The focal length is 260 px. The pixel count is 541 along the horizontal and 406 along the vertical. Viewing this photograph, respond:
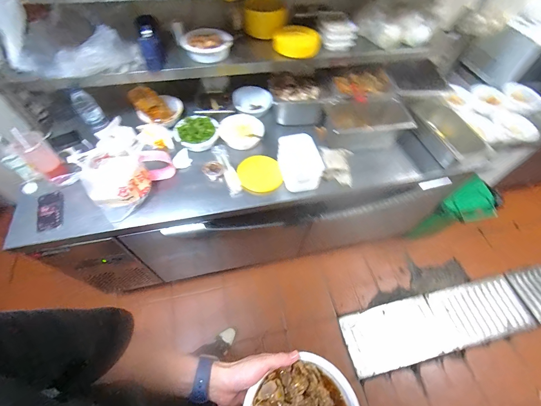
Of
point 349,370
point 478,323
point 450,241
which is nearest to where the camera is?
point 349,370

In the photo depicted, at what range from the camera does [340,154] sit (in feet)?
3.37

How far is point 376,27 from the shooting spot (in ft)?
3.47

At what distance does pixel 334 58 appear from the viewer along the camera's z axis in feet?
3.60

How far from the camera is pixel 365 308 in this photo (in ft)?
4.99

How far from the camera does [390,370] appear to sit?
4.403ft

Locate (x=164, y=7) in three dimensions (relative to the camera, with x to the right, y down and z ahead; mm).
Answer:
(-351, -645, 851)

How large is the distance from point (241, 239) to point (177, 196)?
1.743 ft

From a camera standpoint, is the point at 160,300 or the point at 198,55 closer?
the point at 198,55

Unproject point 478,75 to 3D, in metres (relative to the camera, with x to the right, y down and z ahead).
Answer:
(1.093, -0.671, 1.356)

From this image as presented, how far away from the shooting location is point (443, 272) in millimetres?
1667

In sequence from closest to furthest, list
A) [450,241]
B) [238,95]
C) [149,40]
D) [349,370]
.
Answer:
[149,40] < [238,95] < [349,370] < [450,241]

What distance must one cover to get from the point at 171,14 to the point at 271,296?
56.04 inches

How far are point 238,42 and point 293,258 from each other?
1.17m

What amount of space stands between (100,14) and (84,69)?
0.18 m

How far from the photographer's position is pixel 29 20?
816mm

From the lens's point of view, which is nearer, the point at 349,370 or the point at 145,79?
the point at 145,79

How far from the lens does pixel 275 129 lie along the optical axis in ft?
3.89

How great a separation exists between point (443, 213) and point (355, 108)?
32.00 inches

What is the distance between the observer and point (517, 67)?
1280mm

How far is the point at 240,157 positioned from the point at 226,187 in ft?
0.52

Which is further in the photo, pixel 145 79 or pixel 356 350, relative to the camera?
pixel 356 350

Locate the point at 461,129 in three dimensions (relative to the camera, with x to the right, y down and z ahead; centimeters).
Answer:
(82.9, -32.1, 112.2)
